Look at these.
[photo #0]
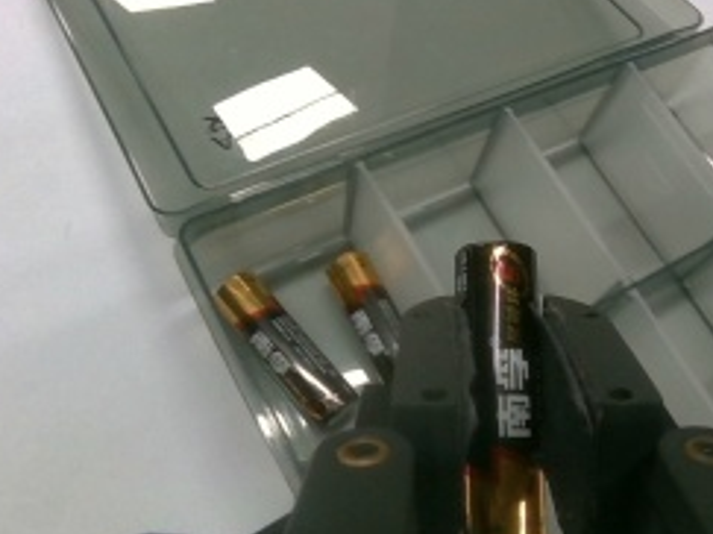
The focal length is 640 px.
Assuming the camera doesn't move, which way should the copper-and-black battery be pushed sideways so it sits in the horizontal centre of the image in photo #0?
right
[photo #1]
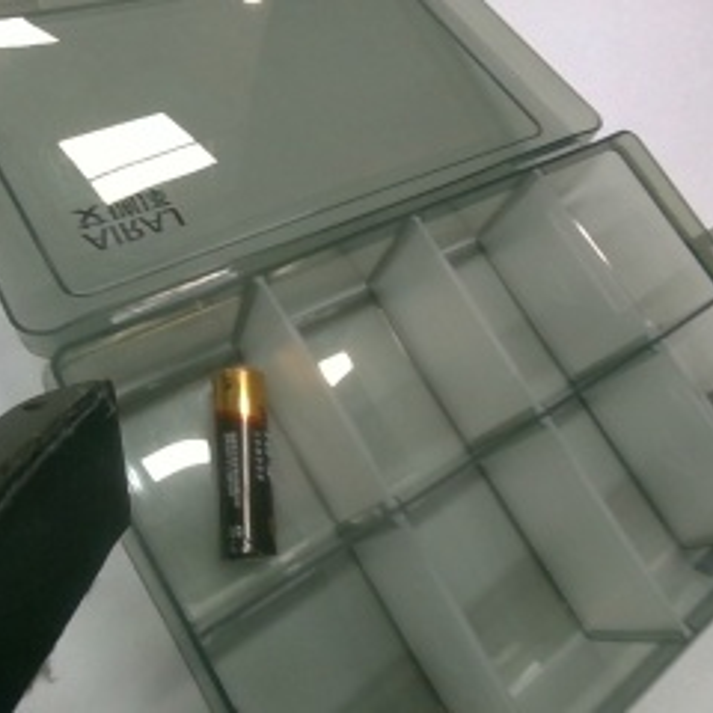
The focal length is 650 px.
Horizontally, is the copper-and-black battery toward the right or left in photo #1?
left
